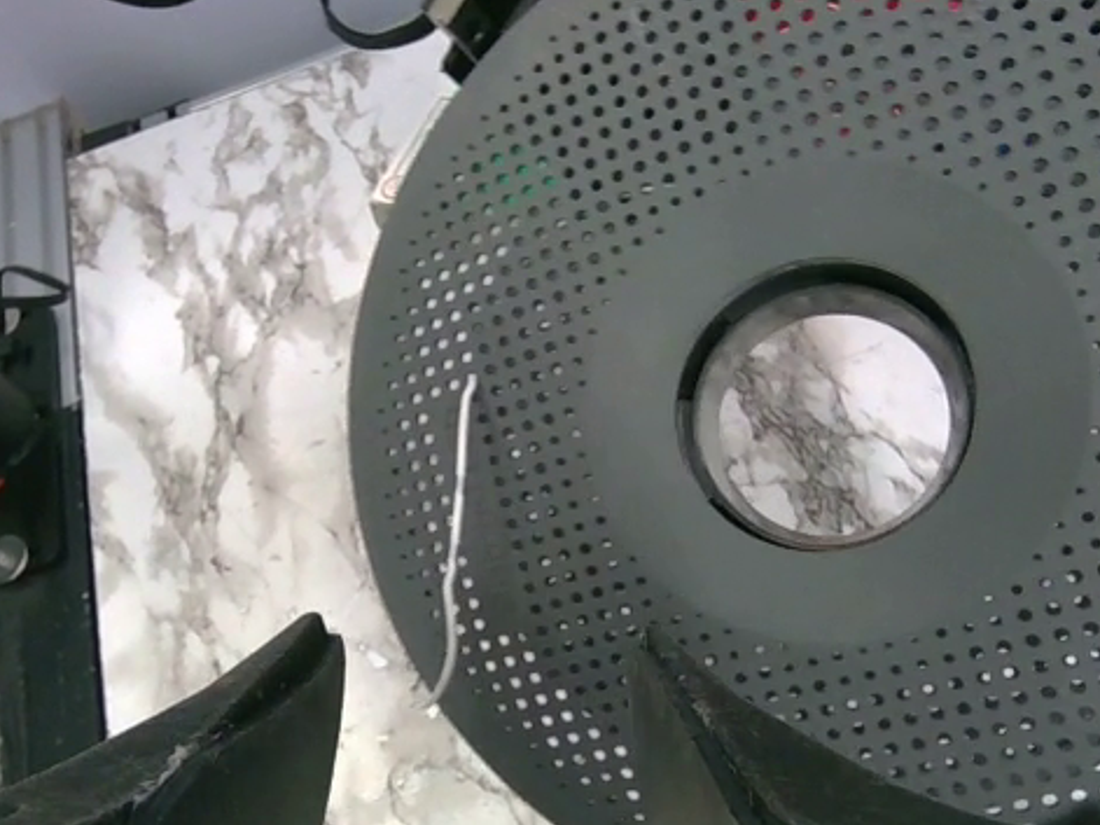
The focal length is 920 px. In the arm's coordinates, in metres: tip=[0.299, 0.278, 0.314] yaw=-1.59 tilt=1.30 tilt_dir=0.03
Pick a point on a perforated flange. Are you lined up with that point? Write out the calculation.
Perforated flange: pixel (1073, 94)
Spot straight below the gripper: (525, 710)
Offset right in the picture ≈ 0.103 m
Offset up in the picture ≈ 0.081 m
Picture right, in the arm's axes = (cos(yaw), sin(yaw)) = (cos(-1.59), sin(-1.59)) = (-0.019, -1.000)
Picture up, in the arm's axes = (-sin(yaw), cos(yaw)) = (1.000, -0.019)
Move = offset right × picture right + offset up × picture up = 0.103 × (-0.019, -1.000) + 0.081 × (1.000, -0.019) = (0.079, -0.105) m
Goal = tip + move = (0.299, 0.278) + (0.079, -0.105) = (0.378, 0.173) m
Length of the move = √(0.079² + (-0.105)²) = 0.131 m
Lined up (within 0.02 m)? 0.131 ≥ 0.02, so no
